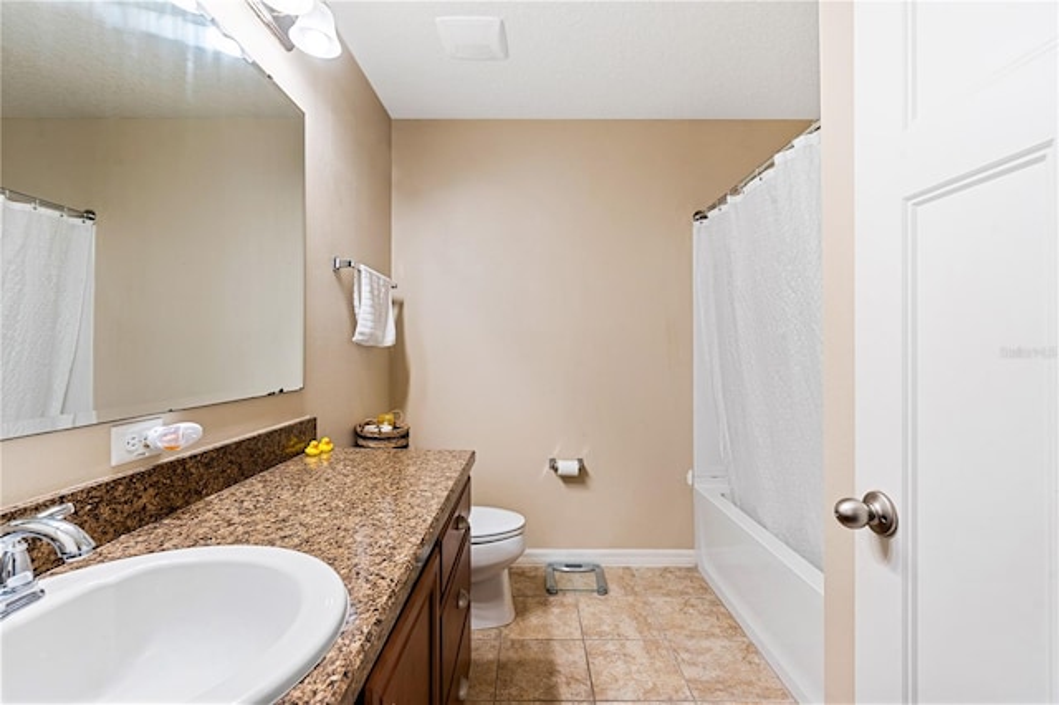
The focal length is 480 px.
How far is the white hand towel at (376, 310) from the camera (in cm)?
204.3
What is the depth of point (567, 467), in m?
2.582
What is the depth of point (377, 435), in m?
2.000
